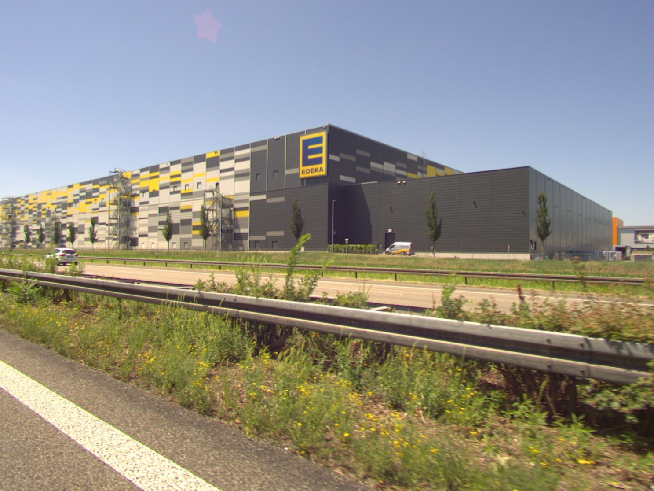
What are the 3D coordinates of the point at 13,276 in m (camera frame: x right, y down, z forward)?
(-8.76, 0.84, 11.81)

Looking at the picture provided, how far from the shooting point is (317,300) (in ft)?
42.5

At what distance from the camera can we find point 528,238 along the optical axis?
77496 millimetres

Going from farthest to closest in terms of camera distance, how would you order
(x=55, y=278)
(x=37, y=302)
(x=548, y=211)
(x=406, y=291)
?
(x=548, y=211), (x=406, y=291), (x=37, y=302), (x=55, y=278)

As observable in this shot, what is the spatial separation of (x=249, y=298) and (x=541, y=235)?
5102 cm

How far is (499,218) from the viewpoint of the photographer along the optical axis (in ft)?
264

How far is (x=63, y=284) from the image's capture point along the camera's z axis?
9.61 metres

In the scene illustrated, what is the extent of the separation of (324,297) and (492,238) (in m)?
73.5

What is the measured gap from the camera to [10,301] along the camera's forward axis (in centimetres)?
1063

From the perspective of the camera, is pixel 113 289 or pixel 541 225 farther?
pixel 541 225

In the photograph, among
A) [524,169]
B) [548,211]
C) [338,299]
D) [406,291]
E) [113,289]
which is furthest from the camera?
[524,169]

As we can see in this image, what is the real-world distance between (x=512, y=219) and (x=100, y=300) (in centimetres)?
7802

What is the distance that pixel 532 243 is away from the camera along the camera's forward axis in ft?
262

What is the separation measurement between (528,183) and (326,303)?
74.9m

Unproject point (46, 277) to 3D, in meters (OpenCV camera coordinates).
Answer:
(-6.67, 0.75, 10.10)

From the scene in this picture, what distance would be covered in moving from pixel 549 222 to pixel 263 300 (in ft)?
168

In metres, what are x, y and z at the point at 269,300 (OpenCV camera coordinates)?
(-1.68, 1.56, 12.80)

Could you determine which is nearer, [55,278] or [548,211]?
[55,278]

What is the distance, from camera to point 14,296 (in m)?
10.9

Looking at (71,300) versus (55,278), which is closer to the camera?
(55,278)

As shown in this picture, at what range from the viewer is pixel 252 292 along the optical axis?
15.6m

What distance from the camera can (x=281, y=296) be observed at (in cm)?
1401

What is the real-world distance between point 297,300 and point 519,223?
73.7 m
